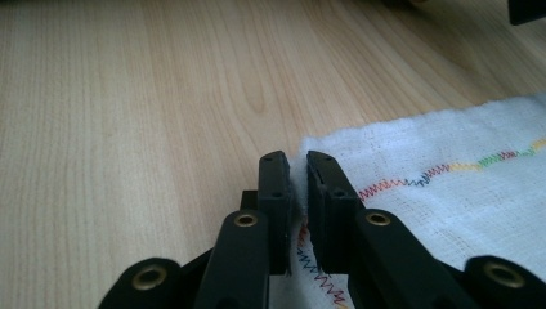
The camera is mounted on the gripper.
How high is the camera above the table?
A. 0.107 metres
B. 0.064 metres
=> A
